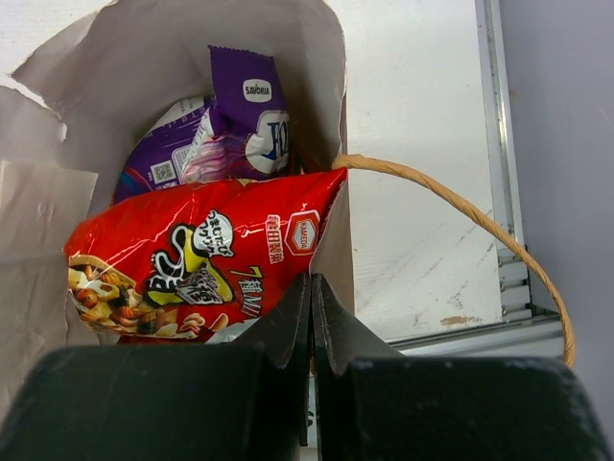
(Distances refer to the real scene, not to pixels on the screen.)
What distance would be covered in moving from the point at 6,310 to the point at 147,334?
0.061m

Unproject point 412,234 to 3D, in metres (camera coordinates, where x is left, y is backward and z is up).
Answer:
(-0.106, -0.413, 0.002)

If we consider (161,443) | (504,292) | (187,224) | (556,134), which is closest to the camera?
(161,443)

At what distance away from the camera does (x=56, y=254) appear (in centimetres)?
18.0

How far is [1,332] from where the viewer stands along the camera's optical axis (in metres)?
0.157

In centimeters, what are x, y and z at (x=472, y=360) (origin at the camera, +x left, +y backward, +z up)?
(-1.4, -3.3, -1.1)

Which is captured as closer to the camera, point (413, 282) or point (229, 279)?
point (229, 279)

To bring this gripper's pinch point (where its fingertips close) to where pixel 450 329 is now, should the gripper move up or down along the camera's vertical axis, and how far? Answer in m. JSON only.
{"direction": "down", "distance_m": 0.087}

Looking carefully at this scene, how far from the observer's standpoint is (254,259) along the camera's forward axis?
139mm

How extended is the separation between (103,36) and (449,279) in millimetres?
380

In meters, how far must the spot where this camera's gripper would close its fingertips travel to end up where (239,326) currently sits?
0.037

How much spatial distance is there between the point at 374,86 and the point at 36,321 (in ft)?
1.173

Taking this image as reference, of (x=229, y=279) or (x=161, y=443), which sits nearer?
(x=161, y=443)

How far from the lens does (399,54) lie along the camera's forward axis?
40.1 centimetres

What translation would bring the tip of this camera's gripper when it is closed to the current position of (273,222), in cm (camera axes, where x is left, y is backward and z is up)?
(1.3, 1.6, 2.3)

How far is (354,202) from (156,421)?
38.2cm

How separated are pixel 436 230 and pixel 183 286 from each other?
32.8cm

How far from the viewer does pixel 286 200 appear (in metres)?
0.135

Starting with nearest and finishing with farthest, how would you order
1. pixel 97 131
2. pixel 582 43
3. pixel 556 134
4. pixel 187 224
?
pixel 187 224, pixel 97 131, pixel 582 43, pixel 556 134

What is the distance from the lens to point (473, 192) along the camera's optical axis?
0.417 m

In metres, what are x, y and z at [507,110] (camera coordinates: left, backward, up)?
(-0.220, -0.425, 0.143)

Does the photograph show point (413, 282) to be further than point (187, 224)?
Yes

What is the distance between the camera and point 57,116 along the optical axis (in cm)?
16.7

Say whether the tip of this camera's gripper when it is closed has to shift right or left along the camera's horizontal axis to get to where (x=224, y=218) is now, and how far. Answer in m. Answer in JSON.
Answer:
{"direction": "left", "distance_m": 0.031}

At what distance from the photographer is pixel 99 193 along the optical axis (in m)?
0.210

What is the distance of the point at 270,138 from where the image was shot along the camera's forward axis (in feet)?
0.620

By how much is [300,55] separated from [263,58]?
2.0cm
